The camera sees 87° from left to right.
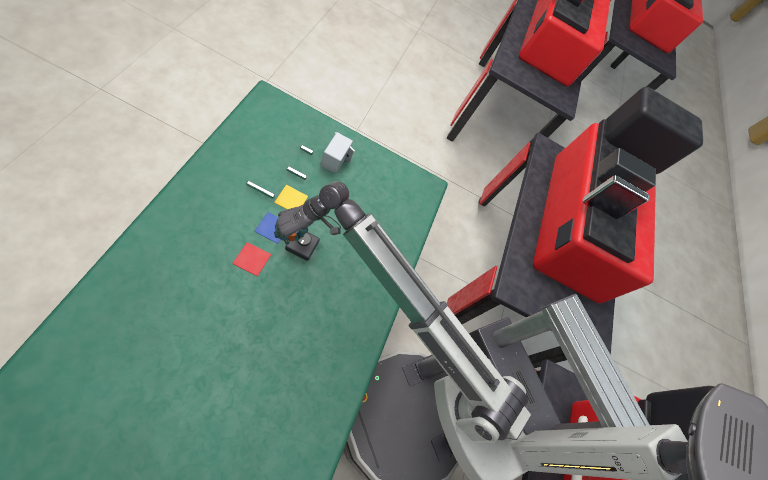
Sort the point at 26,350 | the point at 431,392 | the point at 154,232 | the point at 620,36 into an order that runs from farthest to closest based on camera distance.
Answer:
the point at 620,36
the point at 431,392
the point at 154,232
the point at 26,350

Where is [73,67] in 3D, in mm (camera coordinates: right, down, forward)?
(-1842, -1023, 2429)

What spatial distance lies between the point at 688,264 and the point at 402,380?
2861 mm

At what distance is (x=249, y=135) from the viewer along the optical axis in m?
1.718

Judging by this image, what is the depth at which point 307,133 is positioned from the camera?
71.53 inches

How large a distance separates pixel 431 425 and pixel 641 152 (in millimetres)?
1631

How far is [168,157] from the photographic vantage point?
2.371 metres

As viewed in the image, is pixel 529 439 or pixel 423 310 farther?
pixel 529 439

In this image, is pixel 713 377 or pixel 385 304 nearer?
pixel 385 304

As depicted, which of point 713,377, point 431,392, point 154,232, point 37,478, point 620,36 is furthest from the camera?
point 620,36

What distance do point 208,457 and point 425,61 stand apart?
3.242m

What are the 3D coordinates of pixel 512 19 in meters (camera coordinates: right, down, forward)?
(0.896, -1.538, 2.856)

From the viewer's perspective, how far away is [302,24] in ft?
10.480

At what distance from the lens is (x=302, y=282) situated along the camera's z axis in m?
1.516

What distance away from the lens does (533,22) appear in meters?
2.729

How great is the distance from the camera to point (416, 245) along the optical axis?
5.716 feet

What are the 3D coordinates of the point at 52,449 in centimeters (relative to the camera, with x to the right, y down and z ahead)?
(-89.1, 56.3, 110.0)

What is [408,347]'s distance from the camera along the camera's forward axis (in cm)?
233.0

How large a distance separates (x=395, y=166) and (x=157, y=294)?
1.098 m

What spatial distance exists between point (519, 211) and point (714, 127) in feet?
13.135

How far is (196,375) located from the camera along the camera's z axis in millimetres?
1280

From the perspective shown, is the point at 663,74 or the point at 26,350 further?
the point at 663,74

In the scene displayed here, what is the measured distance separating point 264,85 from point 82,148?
1186 millimetres
